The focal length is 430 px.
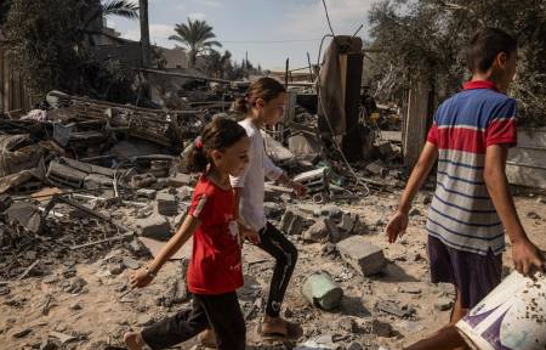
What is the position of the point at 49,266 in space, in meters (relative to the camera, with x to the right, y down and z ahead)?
(-2.20, 0.90, 4.09)

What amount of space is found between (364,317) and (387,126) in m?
11.0

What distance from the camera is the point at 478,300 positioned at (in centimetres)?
210

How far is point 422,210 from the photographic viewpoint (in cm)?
617

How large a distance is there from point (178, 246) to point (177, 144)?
7146mm

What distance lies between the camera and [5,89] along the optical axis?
11.3 metres

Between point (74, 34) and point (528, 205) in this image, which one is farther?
point (74, 34)

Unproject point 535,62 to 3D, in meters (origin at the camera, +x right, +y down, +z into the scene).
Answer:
(4.99, -2.15, 8.35)

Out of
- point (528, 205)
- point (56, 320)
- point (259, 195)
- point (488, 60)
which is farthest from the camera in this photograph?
point (528, 205)

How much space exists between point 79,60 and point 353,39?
345 inches

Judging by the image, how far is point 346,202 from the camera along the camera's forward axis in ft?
21.8

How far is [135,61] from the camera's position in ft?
54.6

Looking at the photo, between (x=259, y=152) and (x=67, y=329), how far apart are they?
195cm

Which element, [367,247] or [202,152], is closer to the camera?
[202,152]

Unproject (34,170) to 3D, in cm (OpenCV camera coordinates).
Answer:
(-381, -7, 661)

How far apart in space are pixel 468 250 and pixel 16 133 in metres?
8.05

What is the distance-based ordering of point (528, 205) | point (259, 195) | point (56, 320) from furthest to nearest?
point (528, 205)
point (56, 320)
point (259, 195)

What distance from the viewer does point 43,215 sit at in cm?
476

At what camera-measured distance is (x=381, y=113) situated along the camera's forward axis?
14340 millimetres

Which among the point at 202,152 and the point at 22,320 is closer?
the point at 202,152

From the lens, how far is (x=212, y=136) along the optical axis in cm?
204

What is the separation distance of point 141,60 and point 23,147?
11517mm

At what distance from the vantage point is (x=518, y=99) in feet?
25.1
